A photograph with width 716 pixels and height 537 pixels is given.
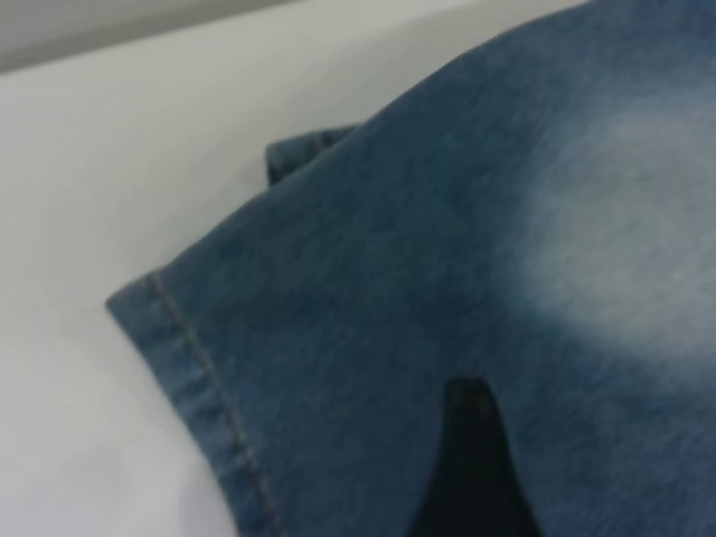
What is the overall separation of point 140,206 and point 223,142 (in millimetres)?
40

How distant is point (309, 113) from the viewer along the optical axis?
27.4cm

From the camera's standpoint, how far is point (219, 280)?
0.232 m

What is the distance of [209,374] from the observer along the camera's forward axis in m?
0.232

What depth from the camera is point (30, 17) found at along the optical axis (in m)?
0.274

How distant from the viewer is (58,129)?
26.4 centimetres

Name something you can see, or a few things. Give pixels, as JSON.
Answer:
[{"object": "leg", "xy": [449, 223]}]

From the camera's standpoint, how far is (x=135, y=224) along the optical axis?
0.258 metres

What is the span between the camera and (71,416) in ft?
0.789

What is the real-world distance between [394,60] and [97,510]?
0.202 meters

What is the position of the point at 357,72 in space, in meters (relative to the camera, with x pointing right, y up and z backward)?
(-0.003, 0.084, -0.280)

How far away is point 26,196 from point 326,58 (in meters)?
0.127

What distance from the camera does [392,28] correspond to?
0.936ft

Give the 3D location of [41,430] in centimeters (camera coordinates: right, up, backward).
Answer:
(-11.1, -5.3, -23.8)

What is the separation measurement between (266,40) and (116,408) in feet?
0.506
